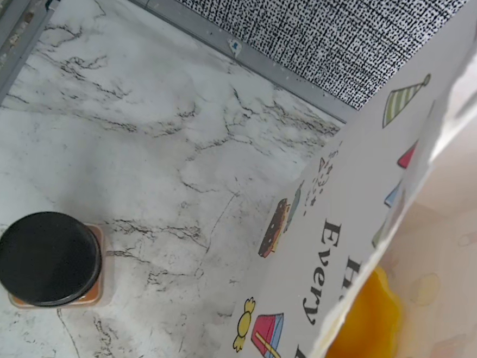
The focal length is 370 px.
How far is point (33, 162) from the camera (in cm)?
26.9
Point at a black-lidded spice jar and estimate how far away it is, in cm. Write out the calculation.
Location: (47, 257)
Edge pixels: (48, 211), (50, 307)
Size in the image = sqrt((50 - 48)^2 + (307 - 211)^2) = 96 px
True size: about 4.3 cm
Depth = focal length * true size / size in the image = 370 * 4.3 / 96 = 16.6 cm
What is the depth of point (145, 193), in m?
0.29
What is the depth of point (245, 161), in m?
0.33
